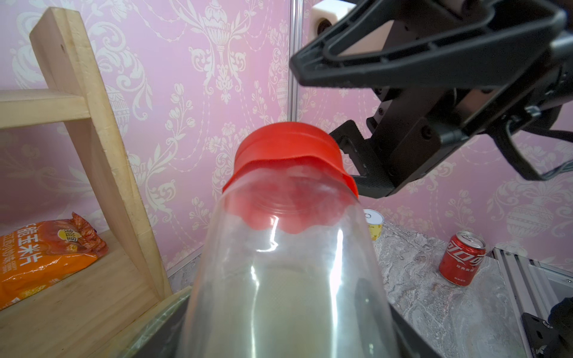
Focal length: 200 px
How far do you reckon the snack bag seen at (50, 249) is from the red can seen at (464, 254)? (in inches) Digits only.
29.3
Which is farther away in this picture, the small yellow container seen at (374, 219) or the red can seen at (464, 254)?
small yellow container
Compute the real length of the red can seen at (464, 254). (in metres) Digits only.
0.123
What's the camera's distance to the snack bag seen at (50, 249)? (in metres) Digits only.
0.254
